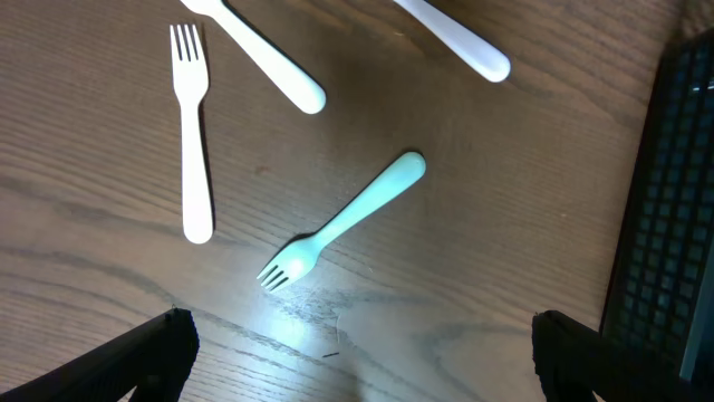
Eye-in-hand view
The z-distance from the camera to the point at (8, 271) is 11.1 in.
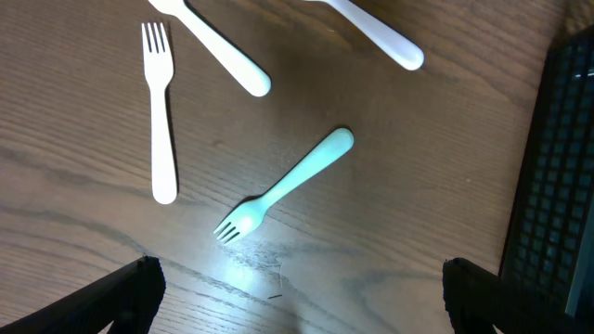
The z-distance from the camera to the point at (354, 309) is 11.7 in.
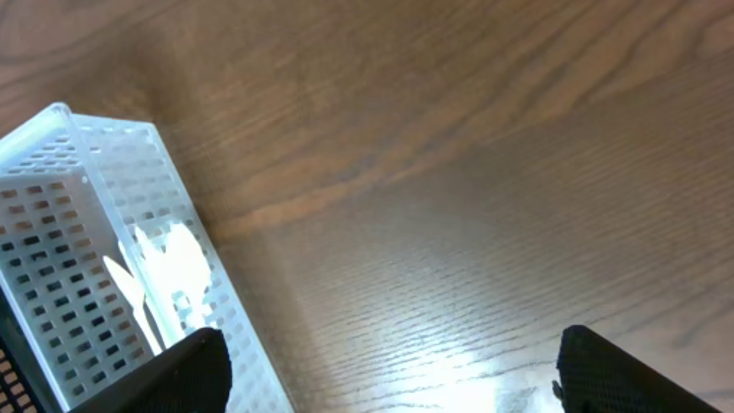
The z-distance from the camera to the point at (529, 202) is 12.7 in.
